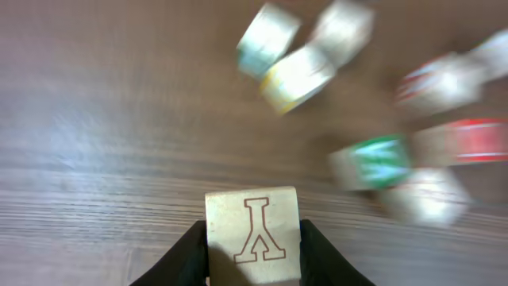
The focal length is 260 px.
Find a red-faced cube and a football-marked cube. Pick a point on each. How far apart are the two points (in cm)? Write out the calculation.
Red-faced cube: at (468, 141), depth ~ 18.8 cm
Football-marked cube: at (371, 166), depth ~ 17.3 cm
Difference across the image ~ 8.1 cm
Depth difference = 18.8 - 17.3 = 1.5 cm
Distance = sqrt(difference across the image**2 + depth difference**2) = sqrt(8.1**2 + 1.5**2) = 8.2 cm
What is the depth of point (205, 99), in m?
0.201
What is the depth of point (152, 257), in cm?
17.1
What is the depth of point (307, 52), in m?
0.189
